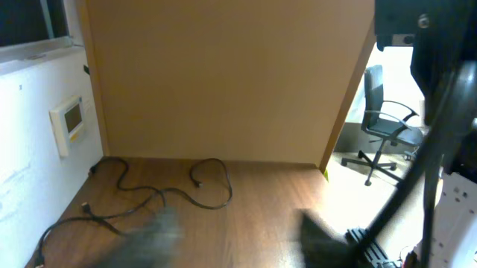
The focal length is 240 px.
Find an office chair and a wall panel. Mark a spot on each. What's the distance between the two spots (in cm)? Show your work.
Office chair: at (384, 130), depth ~ 237.6 cm
Wall panel: at (223, 74), depth ~ 78.4 cm
Difference across the image ~ 149.4 cm
Depth difference = 237.6 - 78.4 = 159.2 cm
Distance = sqrt(difference across the image**2 + depth difference**2) = sqrt(149.4**2 + 159.2**2) = 218.3 cm
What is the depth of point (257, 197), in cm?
76.0
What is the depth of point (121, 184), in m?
0.744
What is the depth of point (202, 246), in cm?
58.0
